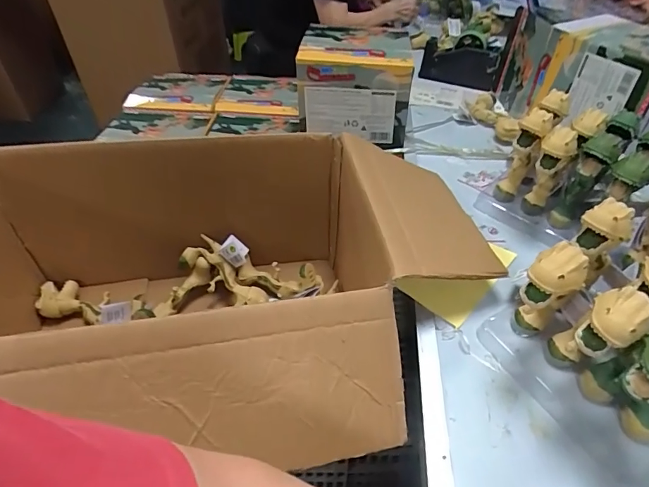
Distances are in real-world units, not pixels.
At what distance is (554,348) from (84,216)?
75.8cm

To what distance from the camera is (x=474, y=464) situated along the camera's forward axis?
17.20 inches

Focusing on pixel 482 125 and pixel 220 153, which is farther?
pixel 482 125

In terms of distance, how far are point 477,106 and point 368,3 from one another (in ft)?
1.971

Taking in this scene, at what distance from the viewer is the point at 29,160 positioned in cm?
69.0

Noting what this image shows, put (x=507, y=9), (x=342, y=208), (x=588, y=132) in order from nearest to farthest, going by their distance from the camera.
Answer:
(x=588, y=132), (x=342, y=208), (x=507, y=9)

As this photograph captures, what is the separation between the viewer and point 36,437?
201mm

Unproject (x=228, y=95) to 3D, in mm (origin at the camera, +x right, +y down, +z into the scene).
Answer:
(-239, -375, 1102)

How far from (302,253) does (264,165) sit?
21.9cm

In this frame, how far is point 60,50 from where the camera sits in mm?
1961

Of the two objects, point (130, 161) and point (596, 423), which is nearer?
point (596, 423)

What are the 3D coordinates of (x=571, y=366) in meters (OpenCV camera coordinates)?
(0.304, 0.151, 0.503)

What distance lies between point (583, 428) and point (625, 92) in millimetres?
630

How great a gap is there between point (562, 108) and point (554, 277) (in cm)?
42.0

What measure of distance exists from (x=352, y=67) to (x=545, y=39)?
454 mm

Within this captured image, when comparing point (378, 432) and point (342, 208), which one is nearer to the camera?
point (378, 432)

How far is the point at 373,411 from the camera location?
0.471 m

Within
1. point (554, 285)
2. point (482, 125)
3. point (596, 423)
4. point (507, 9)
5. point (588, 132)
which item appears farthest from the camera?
point (507, 9)

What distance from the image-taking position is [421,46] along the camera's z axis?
1364 mm

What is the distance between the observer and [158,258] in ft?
2.784

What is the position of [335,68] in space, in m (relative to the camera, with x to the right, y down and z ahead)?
(0.022, -0.320, 0.780)

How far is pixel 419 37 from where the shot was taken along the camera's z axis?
1.333 m

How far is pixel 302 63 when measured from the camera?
0.792m
